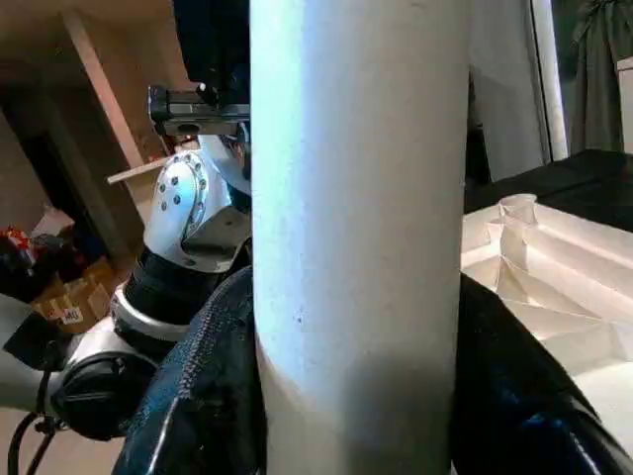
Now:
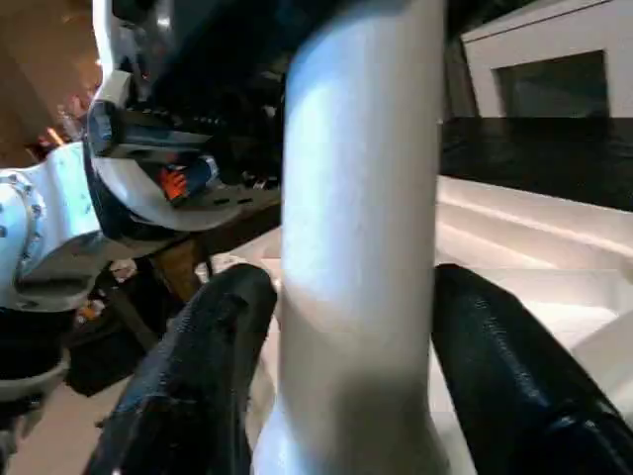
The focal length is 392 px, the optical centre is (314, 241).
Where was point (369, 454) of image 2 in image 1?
out of view
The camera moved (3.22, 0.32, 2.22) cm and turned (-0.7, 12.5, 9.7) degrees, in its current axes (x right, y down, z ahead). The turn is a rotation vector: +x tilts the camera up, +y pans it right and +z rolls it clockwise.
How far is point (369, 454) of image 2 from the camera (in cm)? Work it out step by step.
Match in image 1: out of view, so can't triangulate
Depth by eye ≈ 8.5 cm
